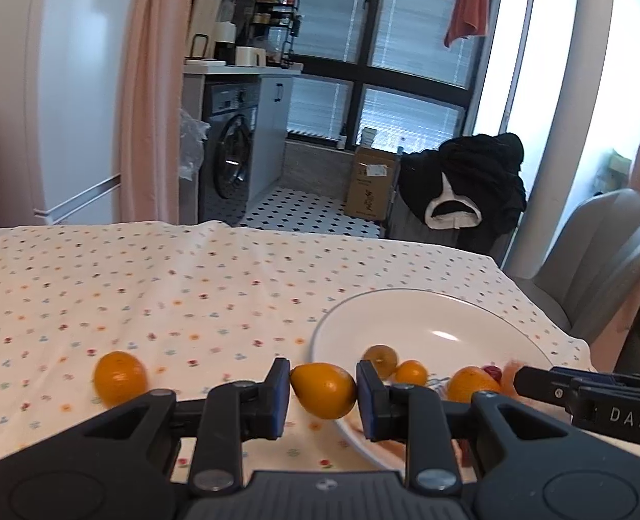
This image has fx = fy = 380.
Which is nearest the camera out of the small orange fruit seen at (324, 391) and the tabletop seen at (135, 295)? the small orange fruit
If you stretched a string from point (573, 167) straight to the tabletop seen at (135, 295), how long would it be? about 125.0 cm
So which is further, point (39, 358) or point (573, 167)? point (573, 167)
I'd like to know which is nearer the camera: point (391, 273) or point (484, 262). point (391, 273)
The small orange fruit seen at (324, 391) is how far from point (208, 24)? about 172.1 cm
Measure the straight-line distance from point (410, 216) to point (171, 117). about 84.0 cm
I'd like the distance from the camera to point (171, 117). about 110.4 cm
